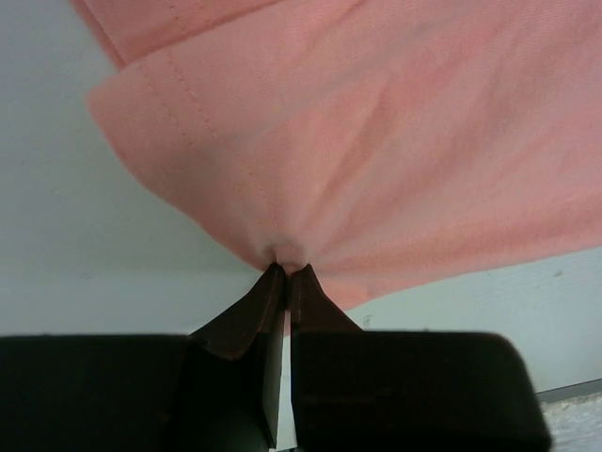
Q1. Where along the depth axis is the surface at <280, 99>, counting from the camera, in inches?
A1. 4.2 in

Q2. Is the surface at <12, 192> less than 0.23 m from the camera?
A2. Yes

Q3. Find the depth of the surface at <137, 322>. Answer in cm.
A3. 16.4 cm

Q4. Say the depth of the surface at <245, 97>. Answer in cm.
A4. 10.6 cm

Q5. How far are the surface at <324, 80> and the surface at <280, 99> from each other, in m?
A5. 0.014 m

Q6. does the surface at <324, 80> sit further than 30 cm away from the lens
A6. No

